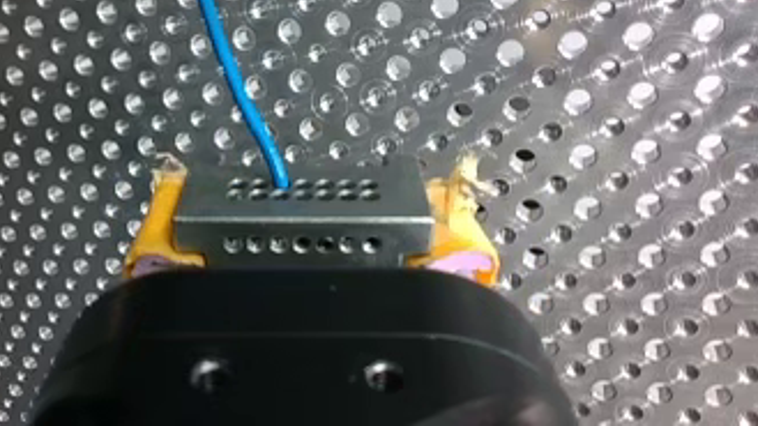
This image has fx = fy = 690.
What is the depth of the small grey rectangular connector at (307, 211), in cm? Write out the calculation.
Real size ≈ 4.2 cm
Opposite edges: (178, 211), (429, 211)
Size in pixels = 429 - 178 = 251 px
Depth = focal length * real size / size in pixels = 690 * 4.2 / 251 = 11.5 cm
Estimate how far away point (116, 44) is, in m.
0.297
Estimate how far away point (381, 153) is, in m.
0.272
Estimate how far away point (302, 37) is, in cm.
26.6
